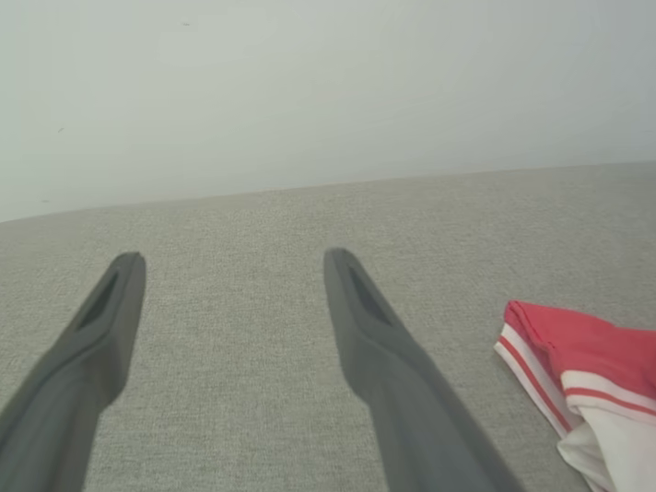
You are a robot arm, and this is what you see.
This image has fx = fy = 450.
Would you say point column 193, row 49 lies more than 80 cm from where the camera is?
No.

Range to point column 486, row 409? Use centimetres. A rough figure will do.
Point column 486, row 409 sits about 24 cm away.

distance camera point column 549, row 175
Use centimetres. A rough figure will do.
It's roughly 49 cm from the lens.

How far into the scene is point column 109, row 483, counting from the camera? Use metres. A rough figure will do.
0.20 m or so.

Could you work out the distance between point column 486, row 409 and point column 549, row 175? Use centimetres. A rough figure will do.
Close to 32 cm.

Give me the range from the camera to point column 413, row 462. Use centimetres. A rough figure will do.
Around 7 cm.

